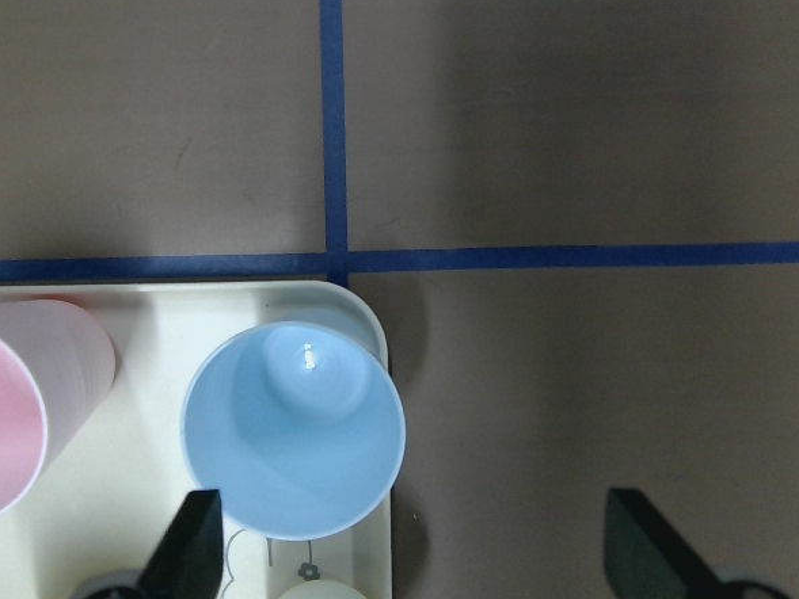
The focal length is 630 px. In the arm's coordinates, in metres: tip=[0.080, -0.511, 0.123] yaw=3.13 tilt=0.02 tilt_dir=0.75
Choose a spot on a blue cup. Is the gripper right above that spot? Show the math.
Blue cup: pixel (293, 423)
Spot straight below the gripper: (408, 415)
Error right in the image ≈ -0.048 m
Error up in the image ≈ -0.020 m
Image right, in the arm's axes = (cos(yaw), sin(yaw)) = (cos(3.13), sin(3.13)) = (-1.000, 0.012)
Image up, in the arm's axes = (-sin(yaw), cos(yaw)) = (-0.012, -1.000)
Move = error right * image right + error up * image up = -0.048 * (-1.000, 0.012) + (-0.020) * (-0.012, -1.000) = (0.048, 0.019) m
Target = tip + move = (0.080, -0.511) + (0.048, 0.019) = (0.128, -0.492) m
Distance to move = sqrt(0.048^2 + 0.019^2) = 0.052 m
Lined up (within 0.02 m)? 0.052 >= 0.02, so no
